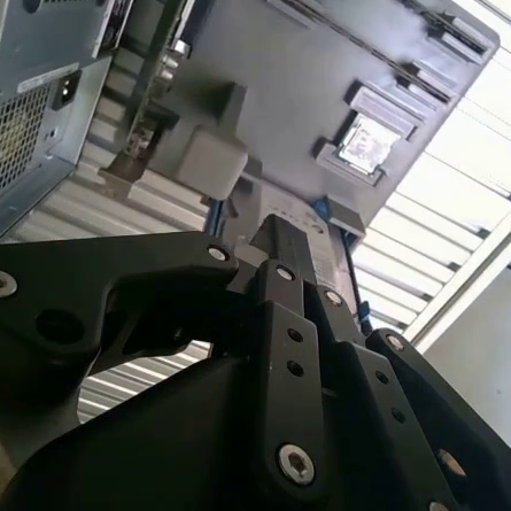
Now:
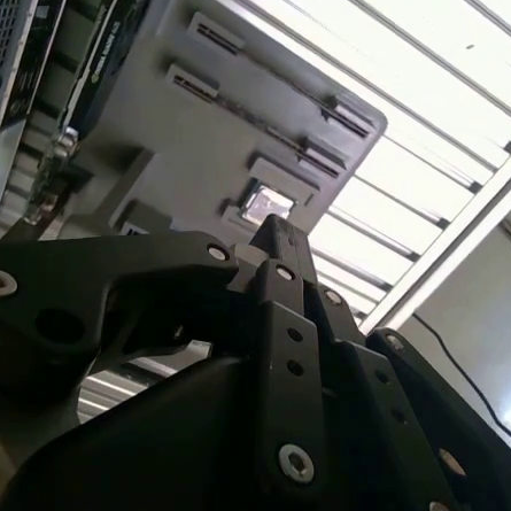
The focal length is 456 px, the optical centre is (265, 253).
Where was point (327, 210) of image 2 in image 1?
[426, 148]
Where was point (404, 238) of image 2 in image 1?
[502, 178]
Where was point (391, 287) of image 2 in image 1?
[488, 233]
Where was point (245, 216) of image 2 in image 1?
[342, 154]
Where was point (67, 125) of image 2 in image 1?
[178, 39]
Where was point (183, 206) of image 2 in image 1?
[274, 148]
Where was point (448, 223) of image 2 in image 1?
out of view
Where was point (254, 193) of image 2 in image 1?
[353, 128]
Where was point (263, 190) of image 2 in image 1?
[363, 124]
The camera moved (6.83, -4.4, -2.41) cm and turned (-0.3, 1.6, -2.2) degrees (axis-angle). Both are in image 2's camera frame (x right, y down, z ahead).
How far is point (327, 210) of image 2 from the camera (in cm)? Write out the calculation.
Same point in image 1: (426, 148)
Lens distortion: small
Without the rotation = (426, 148) rotated by (0.3, -1.6, 2.2) degrees = (416, 152)
Shift in x = 416 - 327 = 89 px
Pixels from centre = 416 - 265 = 151 px
Depth = (focal length · move right - pixels from centre · move ahead) / shift = (456 · 6.83 - 151 · (-2.41)) / 89 = (3114.48 - (-363.91)) / 89 = 3478.39 / 89 = 39.1 cm
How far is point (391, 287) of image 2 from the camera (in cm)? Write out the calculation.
Same point in image 1: (488, 233)
Lens distortion: small
Without the rotation = (488, 233) rotated by (0.3, -1.6, 2.2) degrees = (473, 239)
Shift in x = 473 - 391 = 82 px
Pixels from centre = 473 - 265 = 208 px
Depth = (focal length · move right - pixels from centre · move ahead) / shift = (456 · 6.83 - 208 · (-2.41)) / 82 = (3114.48 - (-501.28)) / 82 = 3615.76 / 82 = 44.1 cm
